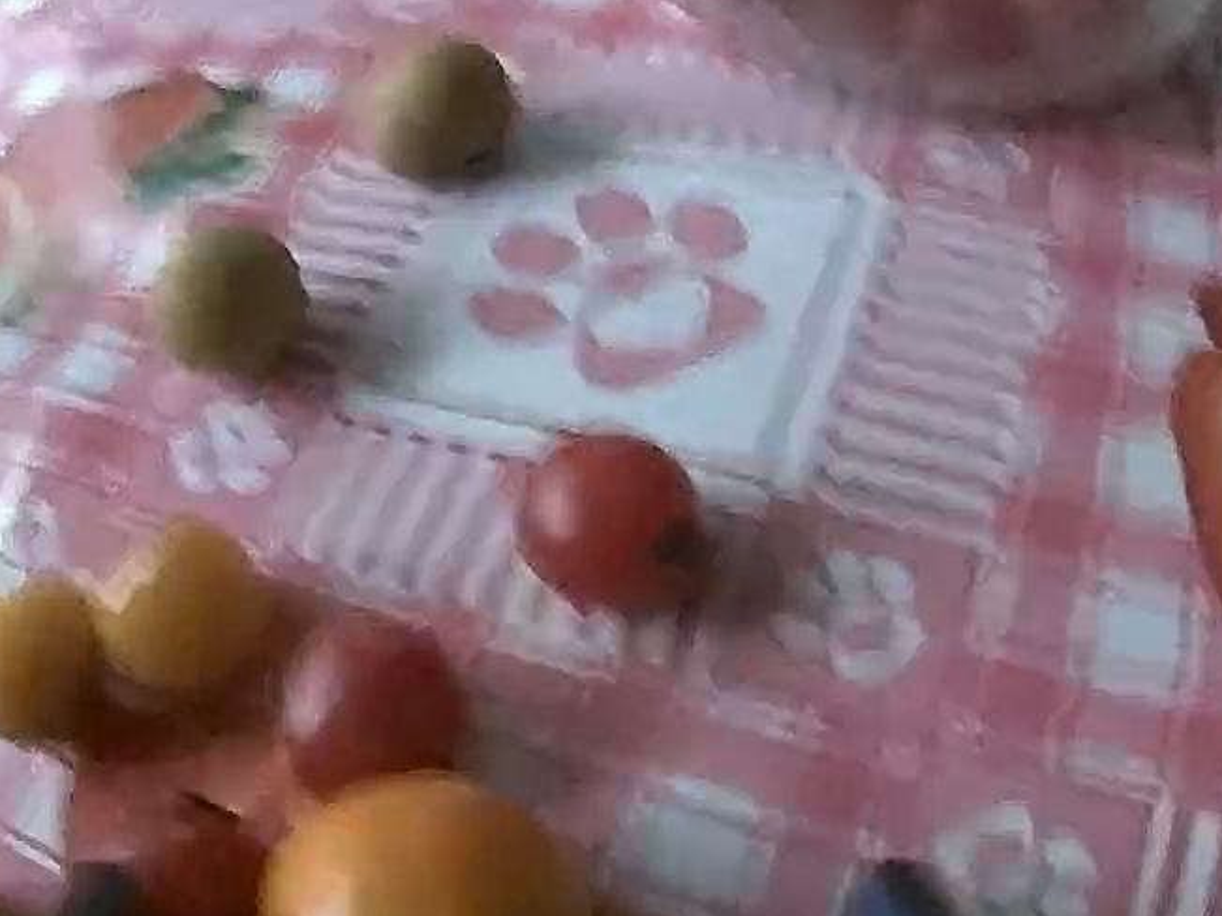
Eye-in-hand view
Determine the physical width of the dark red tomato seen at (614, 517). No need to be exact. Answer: 2 centimetres
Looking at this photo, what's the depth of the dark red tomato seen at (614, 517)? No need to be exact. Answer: 14 centimetres
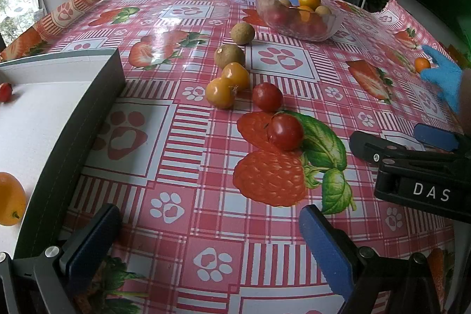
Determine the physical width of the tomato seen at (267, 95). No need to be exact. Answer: 2 centimetres
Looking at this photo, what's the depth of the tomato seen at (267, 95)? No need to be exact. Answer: 15 centimetres
